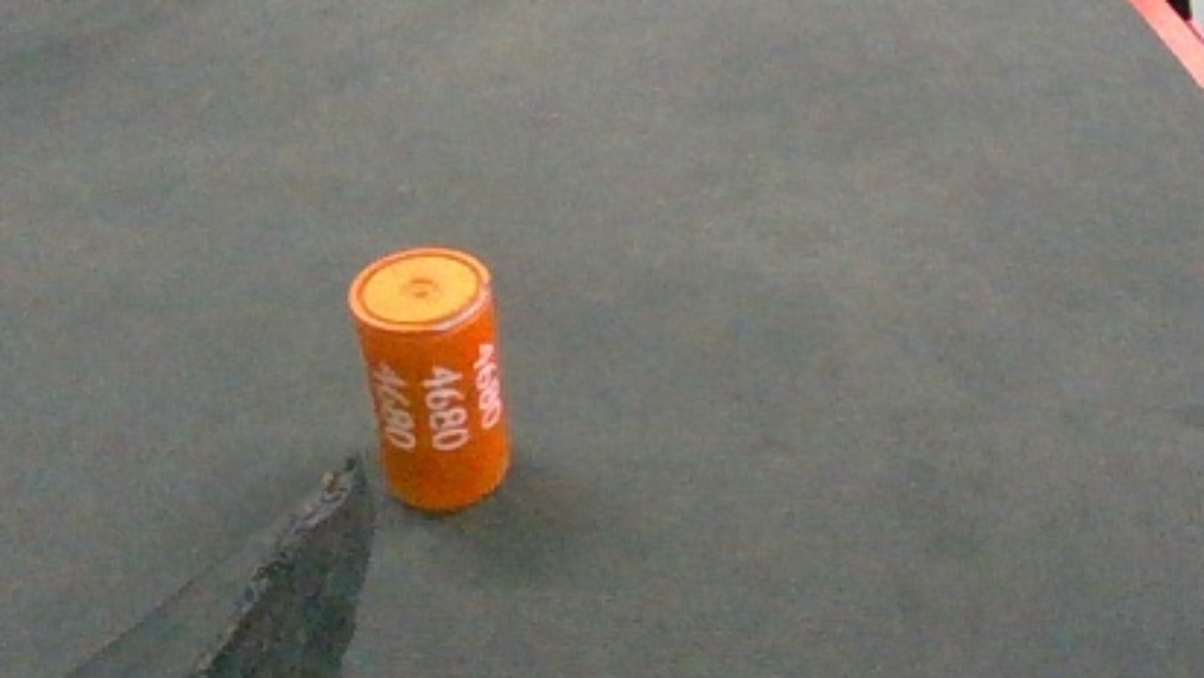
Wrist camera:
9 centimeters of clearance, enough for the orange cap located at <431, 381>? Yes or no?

yes

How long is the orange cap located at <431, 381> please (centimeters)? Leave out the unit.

9.0

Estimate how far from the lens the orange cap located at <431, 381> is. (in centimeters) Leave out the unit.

37.1

